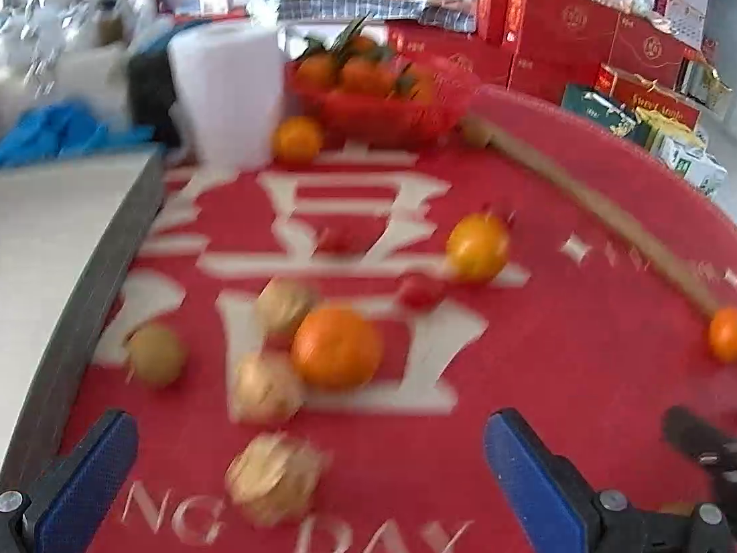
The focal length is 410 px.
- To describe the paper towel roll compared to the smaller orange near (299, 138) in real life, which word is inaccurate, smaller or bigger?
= smaller
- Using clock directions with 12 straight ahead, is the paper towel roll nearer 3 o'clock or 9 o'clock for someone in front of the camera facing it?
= 3 o'clock
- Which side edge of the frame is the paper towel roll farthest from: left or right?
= right
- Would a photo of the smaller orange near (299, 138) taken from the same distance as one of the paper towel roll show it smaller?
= yes
